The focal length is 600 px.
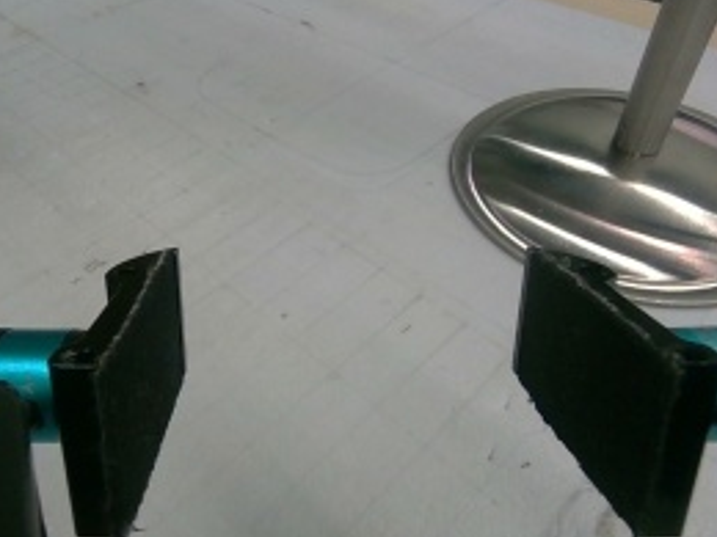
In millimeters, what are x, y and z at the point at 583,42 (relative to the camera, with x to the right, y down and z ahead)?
(131, -134, 371)

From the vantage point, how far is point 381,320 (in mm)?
222

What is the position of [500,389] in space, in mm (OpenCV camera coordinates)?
(46, 40, 203)

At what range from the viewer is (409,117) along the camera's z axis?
315mm

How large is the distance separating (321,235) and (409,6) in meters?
0.230

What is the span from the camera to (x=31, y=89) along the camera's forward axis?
0.333 meters

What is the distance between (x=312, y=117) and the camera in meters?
0.314

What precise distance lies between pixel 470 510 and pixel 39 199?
0.739 ft

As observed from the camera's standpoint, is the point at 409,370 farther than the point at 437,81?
No

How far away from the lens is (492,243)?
251mm

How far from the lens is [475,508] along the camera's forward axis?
17.5 centimetres

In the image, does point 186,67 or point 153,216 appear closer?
point 153,216

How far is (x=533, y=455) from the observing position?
187 mm

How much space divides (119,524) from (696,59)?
0.248 m

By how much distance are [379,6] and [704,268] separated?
0.272 m

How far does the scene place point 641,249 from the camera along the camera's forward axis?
0.241m

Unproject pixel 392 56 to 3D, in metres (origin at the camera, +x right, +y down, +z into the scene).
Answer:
(0.019, -0.126, 0.359)

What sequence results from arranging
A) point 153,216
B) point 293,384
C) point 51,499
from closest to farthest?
point 51,499 < point 293,384 < point 153,216

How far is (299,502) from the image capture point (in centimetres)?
17.4

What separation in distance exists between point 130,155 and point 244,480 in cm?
18.3

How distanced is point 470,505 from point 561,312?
100 mm

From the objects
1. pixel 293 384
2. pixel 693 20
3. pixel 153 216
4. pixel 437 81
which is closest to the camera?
pixel 293 384
